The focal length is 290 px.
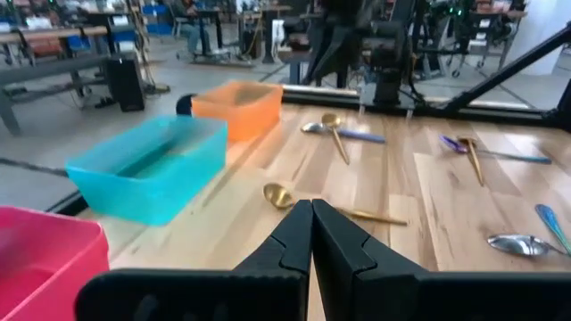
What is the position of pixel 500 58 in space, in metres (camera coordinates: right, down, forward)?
(3.522, -1.735, 4.734)

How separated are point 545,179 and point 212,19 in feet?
17.465

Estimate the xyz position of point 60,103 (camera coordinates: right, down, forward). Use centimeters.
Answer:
(-275.0, -71.9, 346.7)

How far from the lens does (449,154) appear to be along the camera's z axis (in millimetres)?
499

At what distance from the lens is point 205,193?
1.282 feet

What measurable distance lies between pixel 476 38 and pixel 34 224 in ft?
6.600

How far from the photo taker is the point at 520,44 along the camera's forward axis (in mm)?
4266

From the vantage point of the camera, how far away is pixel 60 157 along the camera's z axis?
2.347 m

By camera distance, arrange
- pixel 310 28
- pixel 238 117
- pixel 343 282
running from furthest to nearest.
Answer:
pixel 238 117
pixel 310 28
pixel 343 282

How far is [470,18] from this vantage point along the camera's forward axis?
1.550 metres

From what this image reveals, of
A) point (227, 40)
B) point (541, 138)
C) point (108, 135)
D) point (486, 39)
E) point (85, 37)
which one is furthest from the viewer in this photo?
point (227, 40)

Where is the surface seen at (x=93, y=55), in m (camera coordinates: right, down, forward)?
(-2.301, -1.276, 3.396)

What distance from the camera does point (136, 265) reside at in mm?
279

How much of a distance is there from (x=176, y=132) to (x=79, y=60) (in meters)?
3.529

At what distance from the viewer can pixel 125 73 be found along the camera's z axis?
3.209m

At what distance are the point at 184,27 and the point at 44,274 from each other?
5487 millimetres

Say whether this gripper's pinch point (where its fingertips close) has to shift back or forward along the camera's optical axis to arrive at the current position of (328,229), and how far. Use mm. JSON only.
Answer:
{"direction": "back", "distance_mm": 31}

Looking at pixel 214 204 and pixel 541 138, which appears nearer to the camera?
pixel 214 204

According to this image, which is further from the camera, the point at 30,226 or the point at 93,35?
the point at 93,35

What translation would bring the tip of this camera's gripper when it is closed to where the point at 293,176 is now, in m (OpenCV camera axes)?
(-0.001, 0.000, 0.322)

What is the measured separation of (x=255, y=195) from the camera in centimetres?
38.5

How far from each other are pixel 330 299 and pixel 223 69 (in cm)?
508.2

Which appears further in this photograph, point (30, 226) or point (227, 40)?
point (227, 40)

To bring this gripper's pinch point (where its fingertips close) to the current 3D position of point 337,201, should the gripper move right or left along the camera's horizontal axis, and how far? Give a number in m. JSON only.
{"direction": "right", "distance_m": 0.055}

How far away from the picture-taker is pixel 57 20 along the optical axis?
3.263 meters

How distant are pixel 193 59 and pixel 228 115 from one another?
5.298 meters

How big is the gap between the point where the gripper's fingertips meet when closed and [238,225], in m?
0.240
